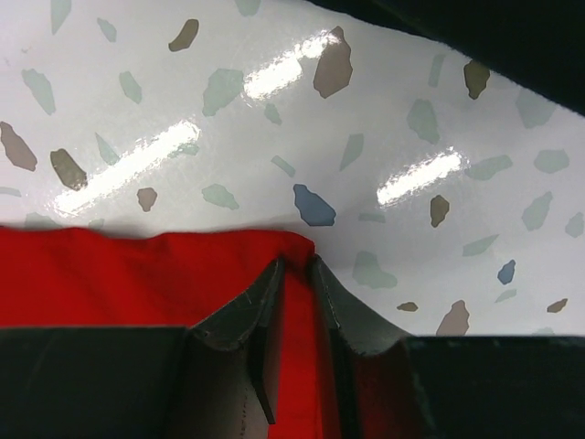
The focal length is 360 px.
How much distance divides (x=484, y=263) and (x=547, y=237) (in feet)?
0.083

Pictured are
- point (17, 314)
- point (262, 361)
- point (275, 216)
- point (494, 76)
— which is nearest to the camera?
point (262, 361)

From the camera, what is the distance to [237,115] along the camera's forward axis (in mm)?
134

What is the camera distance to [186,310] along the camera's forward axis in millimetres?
165

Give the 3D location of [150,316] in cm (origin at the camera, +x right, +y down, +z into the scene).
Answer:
(-7.0, 4.3, 16.7)

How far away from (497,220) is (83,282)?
18.1 centimetres

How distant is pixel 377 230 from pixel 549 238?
6.7 centimetres

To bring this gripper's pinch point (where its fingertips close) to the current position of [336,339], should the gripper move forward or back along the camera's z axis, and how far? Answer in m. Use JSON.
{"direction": "back", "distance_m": 0.078}

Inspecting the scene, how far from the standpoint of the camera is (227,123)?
0.136 m

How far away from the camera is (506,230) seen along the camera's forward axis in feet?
0.461

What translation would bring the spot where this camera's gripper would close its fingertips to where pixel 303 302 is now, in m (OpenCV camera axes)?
(0.003, 0.016, 0.009)

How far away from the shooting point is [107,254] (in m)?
0.158

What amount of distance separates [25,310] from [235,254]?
4.39 inches

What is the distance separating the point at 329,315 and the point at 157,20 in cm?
11.6

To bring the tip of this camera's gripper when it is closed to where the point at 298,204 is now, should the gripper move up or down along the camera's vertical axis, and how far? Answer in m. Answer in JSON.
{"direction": "up", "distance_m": 0.026}

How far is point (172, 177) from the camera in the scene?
0.146 metres

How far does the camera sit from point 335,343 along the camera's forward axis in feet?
0.215

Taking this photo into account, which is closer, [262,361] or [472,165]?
[262,361]

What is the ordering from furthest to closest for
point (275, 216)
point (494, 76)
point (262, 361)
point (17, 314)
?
point (17, 314) > point (275, 216) > point (494, 76) > point (262, 361)

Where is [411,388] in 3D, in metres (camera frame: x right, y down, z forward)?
(0.010, 0.014, 0.031)

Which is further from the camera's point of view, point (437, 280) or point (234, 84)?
point (437, 280)

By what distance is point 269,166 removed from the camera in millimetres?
140

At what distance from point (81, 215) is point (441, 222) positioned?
0.152 metres

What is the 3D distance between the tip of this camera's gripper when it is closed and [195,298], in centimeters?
5.0

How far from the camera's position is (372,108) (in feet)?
0.423

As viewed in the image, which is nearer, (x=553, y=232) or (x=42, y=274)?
(x=553, y=232)

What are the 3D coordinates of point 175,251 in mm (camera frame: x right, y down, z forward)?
(-54, 12, 156)
